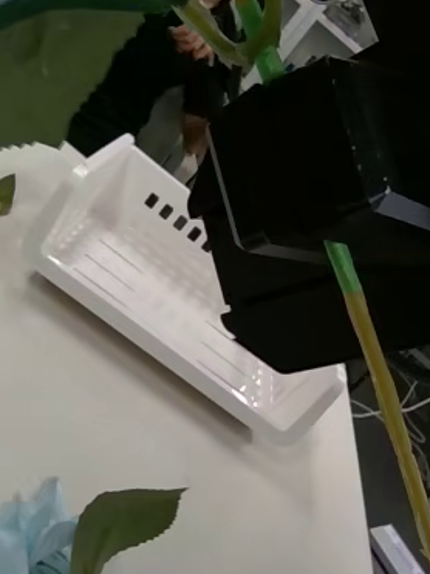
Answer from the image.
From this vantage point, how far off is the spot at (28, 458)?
44.7 cm.
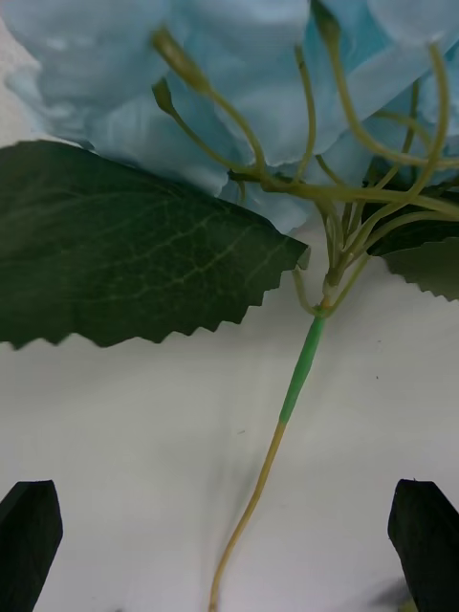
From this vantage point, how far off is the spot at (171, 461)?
16.9 cm.
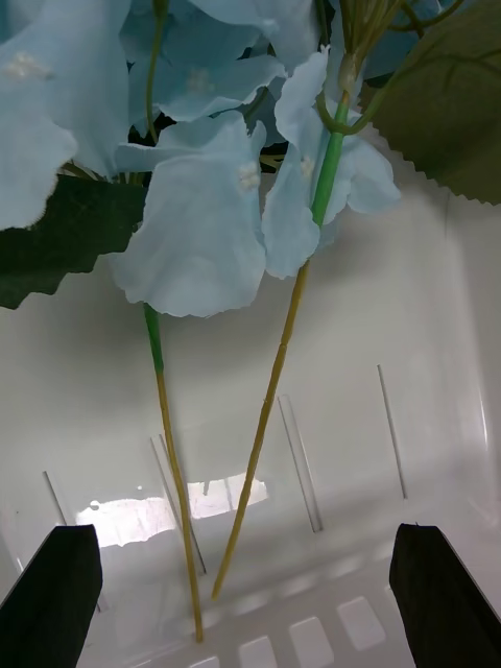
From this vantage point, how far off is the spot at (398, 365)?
20.3 cm.
